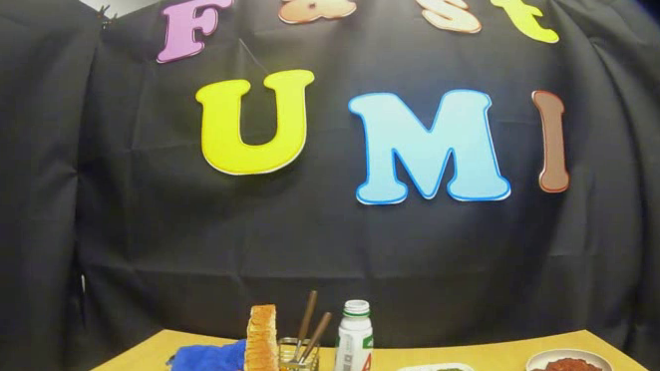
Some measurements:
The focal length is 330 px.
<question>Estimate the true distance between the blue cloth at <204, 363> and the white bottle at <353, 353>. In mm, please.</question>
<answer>They're about 241 mm apart.</answer>
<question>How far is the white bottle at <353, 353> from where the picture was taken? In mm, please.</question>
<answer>Its depth is about 421 mm.</answer>
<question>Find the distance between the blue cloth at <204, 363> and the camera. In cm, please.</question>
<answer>Approximately 42 cm.</answer>
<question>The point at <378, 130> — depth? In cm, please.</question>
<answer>It's 77 cm away.</answer>
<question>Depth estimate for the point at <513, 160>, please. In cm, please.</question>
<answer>I'd estimate 71 cm.</answer>
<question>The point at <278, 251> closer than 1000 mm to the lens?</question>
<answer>yep</answer>
